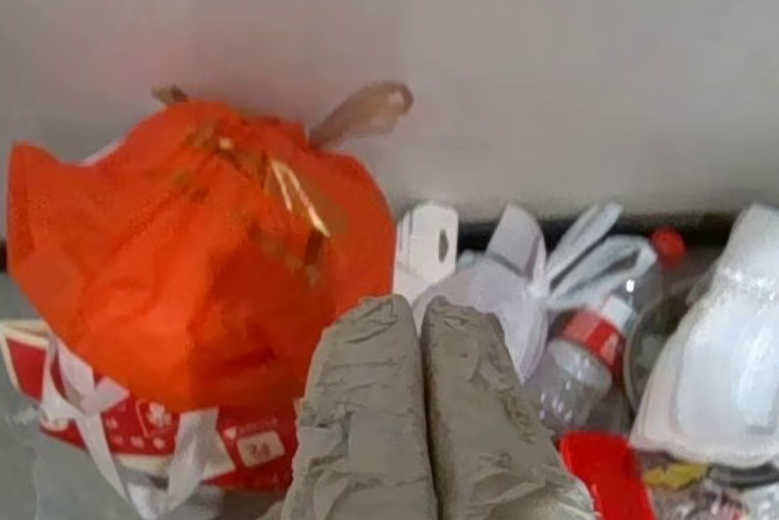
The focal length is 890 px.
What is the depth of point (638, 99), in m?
0.625
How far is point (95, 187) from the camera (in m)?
0.529
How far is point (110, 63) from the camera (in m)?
0.578
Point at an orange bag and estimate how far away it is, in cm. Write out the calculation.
Pixel: (199, 243)
Edges: (8, 255), (392, 243)
Apparent size = √((392 − 8)² + (255 − 243)²) = 384 px
True size ≈ 23.7 cm
Depth = focal length × true size ÷ apparent size = 890 × 23.7 ÷ 384 = 54.9 cm
